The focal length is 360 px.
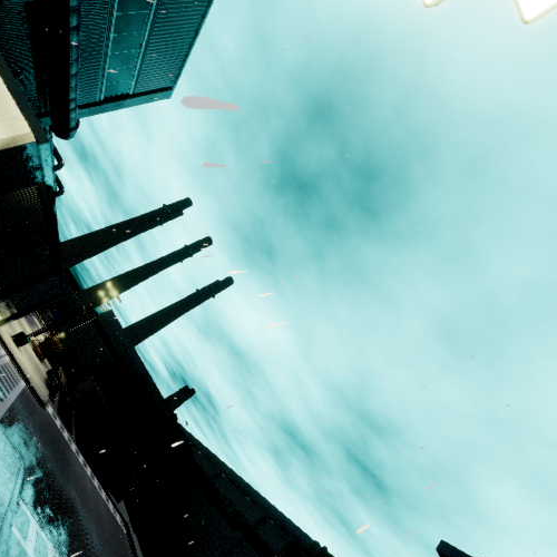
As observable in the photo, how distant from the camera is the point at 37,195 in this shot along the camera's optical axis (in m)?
4.29

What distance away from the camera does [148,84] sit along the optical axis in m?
18.7

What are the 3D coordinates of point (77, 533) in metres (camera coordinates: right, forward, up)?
(-11.16, 20.43, -14.07)

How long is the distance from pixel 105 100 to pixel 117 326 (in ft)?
153

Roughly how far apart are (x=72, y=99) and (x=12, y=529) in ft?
54.7

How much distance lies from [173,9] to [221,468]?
1713 inches

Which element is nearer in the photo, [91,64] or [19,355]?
[91,64]

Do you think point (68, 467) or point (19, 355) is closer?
point (68, 467)

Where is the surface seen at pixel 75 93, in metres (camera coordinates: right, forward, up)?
(-8.38, 14.48, 7.69)

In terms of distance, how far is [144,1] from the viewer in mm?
13270

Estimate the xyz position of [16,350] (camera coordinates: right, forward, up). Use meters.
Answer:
(-23.92, 32.96, -6.44)

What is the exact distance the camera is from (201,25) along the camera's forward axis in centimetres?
1570

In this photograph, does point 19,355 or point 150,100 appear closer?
point 150,100

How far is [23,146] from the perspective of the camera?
8.72ft

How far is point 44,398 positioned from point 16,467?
19096 mm

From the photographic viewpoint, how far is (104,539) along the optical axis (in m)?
25.4

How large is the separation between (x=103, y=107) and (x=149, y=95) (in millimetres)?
2614

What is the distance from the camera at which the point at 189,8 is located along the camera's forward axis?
1463 centimetres

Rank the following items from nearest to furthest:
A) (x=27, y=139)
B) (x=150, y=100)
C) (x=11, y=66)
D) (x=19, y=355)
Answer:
(x=27, y=139), (x=11, y=66), (x=150, y=100), (x=19, y=355)

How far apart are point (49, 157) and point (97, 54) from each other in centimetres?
1553

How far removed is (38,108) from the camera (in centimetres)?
1627

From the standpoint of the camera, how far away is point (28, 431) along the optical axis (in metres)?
22.6

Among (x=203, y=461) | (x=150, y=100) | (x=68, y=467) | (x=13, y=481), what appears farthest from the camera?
(x=203, y=461)
